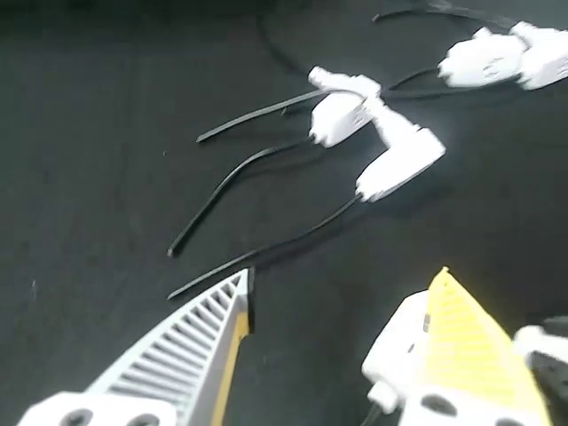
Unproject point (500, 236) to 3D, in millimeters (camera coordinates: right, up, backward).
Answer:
(135, -16, -241)

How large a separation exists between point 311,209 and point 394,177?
5.3 centimetres

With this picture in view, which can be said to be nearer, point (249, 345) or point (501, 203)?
point (249, 345)

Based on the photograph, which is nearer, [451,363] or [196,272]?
[451,363]

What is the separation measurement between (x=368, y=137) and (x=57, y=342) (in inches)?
9.02

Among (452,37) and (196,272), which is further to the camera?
(452,37)

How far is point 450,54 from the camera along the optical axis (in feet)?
1.011

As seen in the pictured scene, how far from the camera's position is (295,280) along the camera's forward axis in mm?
228

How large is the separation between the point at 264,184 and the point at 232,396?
0.419ft

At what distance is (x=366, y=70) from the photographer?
325 millimetres

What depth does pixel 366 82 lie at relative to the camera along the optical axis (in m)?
0.277

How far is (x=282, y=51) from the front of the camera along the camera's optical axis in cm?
33.9

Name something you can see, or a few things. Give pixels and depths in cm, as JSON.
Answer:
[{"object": "held plug", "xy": [398, 342], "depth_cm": 18.8}]

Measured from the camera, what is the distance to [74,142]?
0.941 ft

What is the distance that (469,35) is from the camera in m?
0.347

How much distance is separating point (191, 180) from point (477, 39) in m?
0.241

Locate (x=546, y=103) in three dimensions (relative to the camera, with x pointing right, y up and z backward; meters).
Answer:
(0.203, 0.079, -0.301)

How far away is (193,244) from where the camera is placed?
0.241m
